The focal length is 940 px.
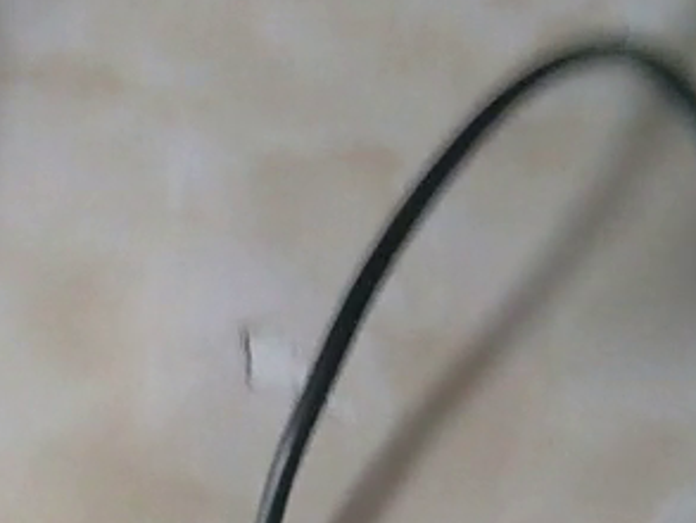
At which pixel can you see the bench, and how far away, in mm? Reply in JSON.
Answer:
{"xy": [105, 148], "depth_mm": 120}

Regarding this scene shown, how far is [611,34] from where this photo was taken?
0.406ft

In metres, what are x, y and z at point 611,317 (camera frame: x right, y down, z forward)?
(0.033, 0.007, 0.123)

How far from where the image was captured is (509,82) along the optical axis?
0.123 m

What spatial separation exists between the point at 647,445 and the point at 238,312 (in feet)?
0.179

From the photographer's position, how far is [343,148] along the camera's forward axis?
0.122 metres

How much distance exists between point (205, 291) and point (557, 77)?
5.1 cm

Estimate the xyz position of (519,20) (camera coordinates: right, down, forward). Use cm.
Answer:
(2.1, -2.9, 12.3)

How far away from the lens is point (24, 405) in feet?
0.388

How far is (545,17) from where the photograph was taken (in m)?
0.123

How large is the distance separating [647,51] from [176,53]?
5.8 cm

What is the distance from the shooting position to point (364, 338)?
4.76 inches

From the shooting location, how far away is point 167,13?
0.121m

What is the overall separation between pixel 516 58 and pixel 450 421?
0.046 m

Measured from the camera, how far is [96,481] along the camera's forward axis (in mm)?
118
